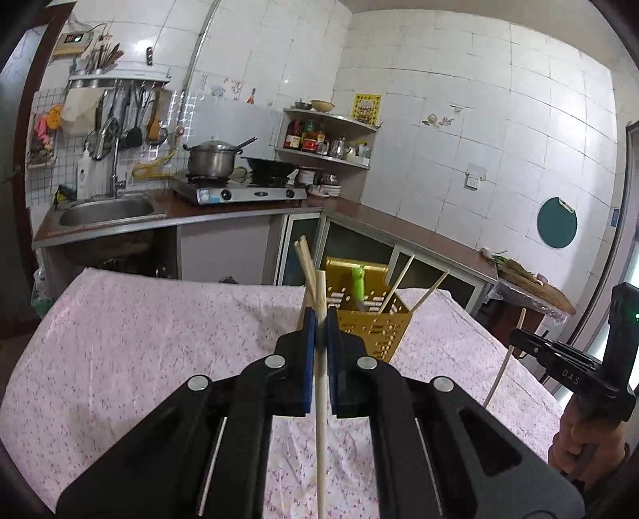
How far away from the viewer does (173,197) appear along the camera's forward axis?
106.0 centimetres

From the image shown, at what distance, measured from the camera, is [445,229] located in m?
1.611

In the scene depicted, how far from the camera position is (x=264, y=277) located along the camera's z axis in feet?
4.825

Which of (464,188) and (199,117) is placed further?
(464,188)

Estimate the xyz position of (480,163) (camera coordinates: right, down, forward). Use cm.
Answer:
(111.3, -63.5, 134.9)

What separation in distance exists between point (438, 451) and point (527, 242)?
5.990ft

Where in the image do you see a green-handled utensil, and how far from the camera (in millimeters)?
(358,282), 363 millimeters

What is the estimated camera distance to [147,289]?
16.30 inches

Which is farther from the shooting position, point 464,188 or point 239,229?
point 464,188

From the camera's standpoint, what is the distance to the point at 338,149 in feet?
5.644

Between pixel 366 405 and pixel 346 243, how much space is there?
4.815 ft

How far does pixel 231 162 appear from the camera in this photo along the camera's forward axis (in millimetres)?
1107

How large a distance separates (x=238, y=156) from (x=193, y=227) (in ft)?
2.670

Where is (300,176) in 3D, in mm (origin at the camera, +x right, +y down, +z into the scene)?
(-155, -642, 1925)

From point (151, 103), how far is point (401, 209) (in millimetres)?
1821

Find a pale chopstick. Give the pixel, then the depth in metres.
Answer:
(320,391), 0.112 metres

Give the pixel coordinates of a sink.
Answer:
(106, 210)

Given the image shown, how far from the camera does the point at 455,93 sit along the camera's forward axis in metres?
1.308

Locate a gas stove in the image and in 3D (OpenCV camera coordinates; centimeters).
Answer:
(240,192), at (-37.2, -29.9, 109.2)

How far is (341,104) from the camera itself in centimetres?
190.7

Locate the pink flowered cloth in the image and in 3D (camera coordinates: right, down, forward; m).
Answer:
[140, 347], at (-0.275, 0.142, 0.285)

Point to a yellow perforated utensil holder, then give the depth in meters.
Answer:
[374, 319], 0.324 meters

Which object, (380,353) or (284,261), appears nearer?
(380,353)
